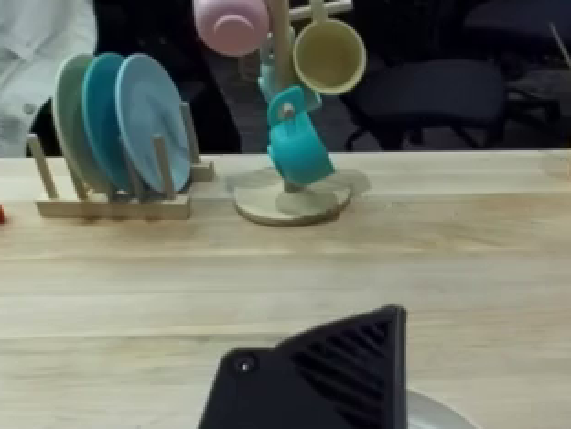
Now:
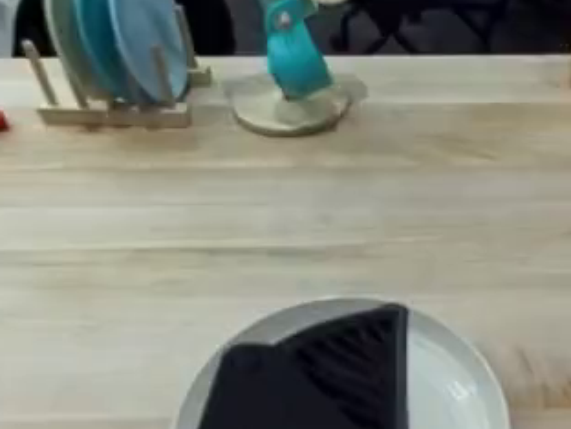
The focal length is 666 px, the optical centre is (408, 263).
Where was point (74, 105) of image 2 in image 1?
[73, 197]
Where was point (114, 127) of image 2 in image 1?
[113, 219]
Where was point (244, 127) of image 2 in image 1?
[244, 217]
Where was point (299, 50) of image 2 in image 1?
[301, 138]
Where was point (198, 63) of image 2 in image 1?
[201, 159]
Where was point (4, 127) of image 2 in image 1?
[0, 219]
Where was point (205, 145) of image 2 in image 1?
[204, 235]
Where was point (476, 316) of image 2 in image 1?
[487, 402]
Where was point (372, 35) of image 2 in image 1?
hidden
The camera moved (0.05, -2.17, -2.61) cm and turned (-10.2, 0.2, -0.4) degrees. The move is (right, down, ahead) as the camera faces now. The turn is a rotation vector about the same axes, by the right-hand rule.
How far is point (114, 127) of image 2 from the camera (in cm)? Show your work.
In image 1: (113, 219)
Lens distortion: small
Corrected for the turn = (113, 219) rotated by (10.2, -0.2, 0.4) degrees = (102, 95)
Parallax in y = 95 - 127 = -32 px
Pixels from centre = 95 - 263 = -168 px
Depth = (focal length * move down - pixels from centre * move ahead) / parallax = (666 * (-2.17) - (-168) * (-2.61)) / (-32) = (-1445.22 - 438.48) / (-32) = -1883.7 / (-32) = 58.9 cm
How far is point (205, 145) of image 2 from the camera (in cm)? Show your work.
In image 1: (204, 235)
Lens distortion: small
Corrected for the turn = (204, 235) rotated by (10.2, -0.2, 0.4) degrees = (197, 112)
Parallax in y = 112 - 145 = -33 px
Pixels from centre = 112 - 263 = -151 px
Depth = (focal length * move down - pixels from centre * move ahead) / parallax = (666 * (-2.17) - (-151) * (-2.61)) / (-33) = (-1445.22 - 394.11) / (-33) = -1839.33 / (-33) = 55.7 cm
